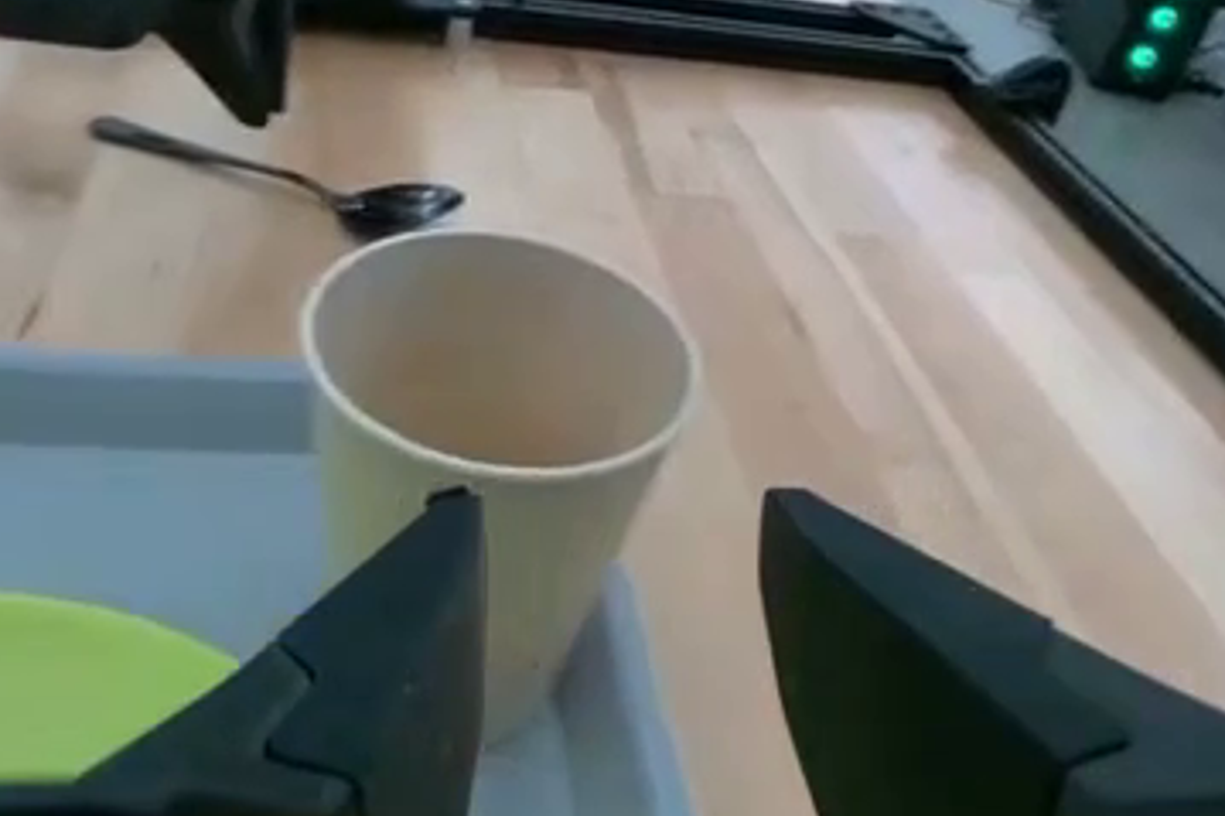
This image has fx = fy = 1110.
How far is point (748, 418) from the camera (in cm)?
39.9
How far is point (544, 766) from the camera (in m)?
0.271
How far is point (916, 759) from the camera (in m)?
0.075
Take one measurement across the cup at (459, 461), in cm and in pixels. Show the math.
Physical size ≈ 7.3 cm
Opposite edges: (310, 386), (624, 545)
Size in pixels = sqrt((624 - 310)^2 + (545 - 386)^2) = 352 px
